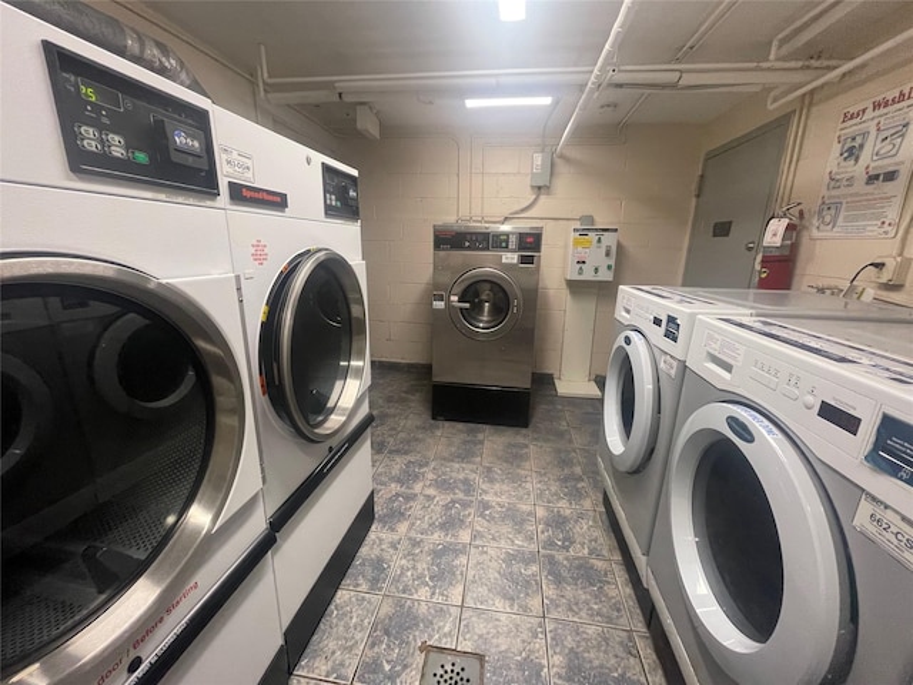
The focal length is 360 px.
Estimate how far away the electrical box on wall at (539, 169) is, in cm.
290.4
